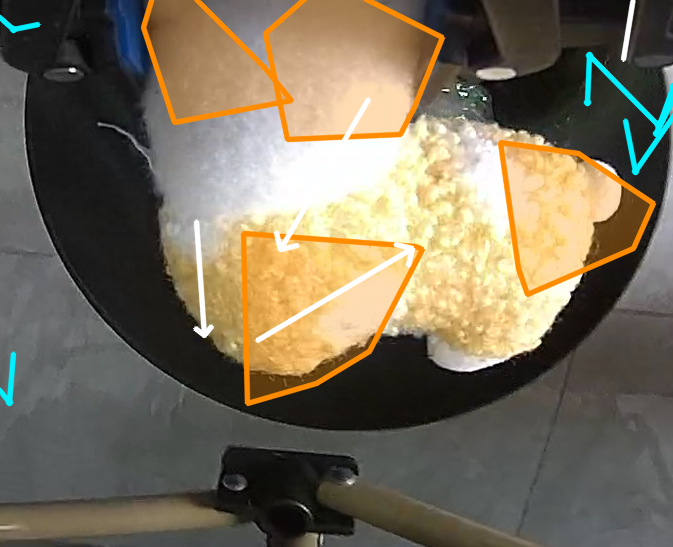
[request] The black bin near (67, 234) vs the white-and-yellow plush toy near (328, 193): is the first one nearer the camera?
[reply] no
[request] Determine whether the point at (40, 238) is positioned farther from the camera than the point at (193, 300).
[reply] yes
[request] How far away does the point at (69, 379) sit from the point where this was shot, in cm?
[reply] 63.5 centimeters
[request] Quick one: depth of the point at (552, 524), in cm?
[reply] 67.1 centimeters
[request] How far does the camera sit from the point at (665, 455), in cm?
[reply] 62.5 centimeters
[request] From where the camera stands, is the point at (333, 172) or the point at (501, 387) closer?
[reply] the point at (333, 172)
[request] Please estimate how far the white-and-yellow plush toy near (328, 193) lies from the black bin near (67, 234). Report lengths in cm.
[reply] 15.9 centimeters
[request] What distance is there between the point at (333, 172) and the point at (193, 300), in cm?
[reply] 4.5 centimeters
